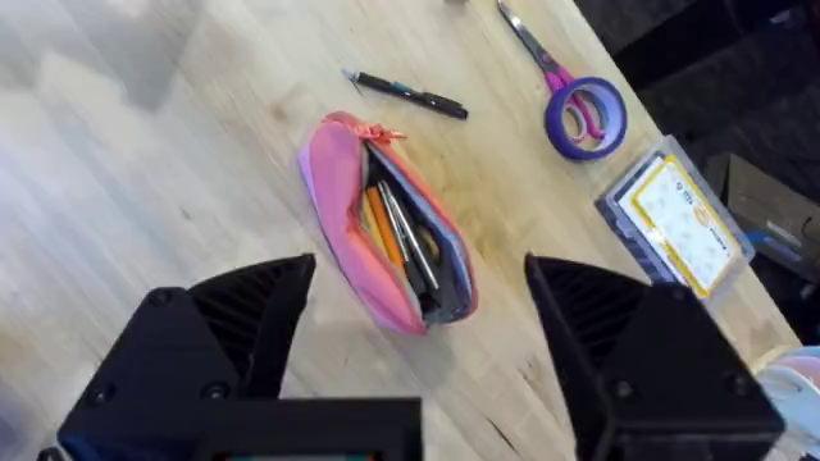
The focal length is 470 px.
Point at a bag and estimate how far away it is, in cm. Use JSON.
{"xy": [349, 220], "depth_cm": 39.5}
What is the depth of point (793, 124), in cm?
197.7
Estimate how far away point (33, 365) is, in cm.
38.0
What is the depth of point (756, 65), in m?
1.951
